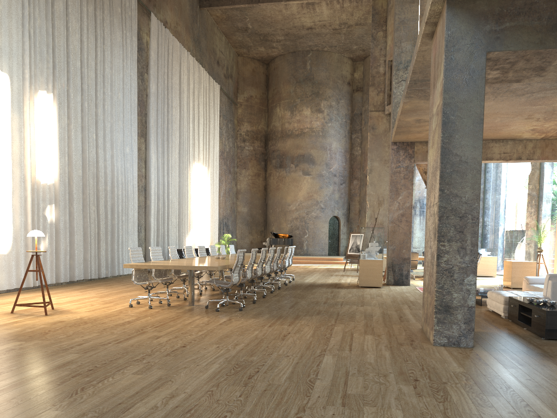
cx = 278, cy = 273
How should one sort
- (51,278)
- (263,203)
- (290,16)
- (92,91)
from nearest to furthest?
(51,278) < (92,91) < (290,16) < (263,203)

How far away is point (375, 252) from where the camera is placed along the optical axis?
23.8m

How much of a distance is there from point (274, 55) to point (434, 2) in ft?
77.3

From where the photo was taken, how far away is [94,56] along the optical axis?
41.4 ft

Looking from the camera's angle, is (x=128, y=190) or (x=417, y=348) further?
(x=128, y=190)

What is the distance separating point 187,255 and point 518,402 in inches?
327

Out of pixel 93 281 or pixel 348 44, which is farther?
pixel 348 44

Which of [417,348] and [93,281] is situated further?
[93,281]

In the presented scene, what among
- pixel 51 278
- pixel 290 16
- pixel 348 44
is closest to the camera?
pixel 51 278

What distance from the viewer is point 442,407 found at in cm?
343

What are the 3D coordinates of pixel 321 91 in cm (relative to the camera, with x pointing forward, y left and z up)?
(2631, -235, 1001)

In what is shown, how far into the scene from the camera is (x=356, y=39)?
2463cm

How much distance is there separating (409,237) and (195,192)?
10509 millimetres

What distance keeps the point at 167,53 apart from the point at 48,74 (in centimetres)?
739

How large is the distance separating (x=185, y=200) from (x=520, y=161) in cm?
1217

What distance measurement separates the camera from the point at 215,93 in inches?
900

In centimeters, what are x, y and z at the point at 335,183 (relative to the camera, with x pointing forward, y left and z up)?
(2702, -324, 511)

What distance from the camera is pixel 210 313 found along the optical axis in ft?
25.0

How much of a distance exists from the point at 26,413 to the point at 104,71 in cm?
1228

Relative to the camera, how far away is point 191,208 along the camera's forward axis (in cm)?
2005

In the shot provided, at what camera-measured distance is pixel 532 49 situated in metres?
5.13

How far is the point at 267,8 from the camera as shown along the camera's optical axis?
21.5 m

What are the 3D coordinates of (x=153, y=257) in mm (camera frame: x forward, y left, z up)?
(9066, 2368, 303)
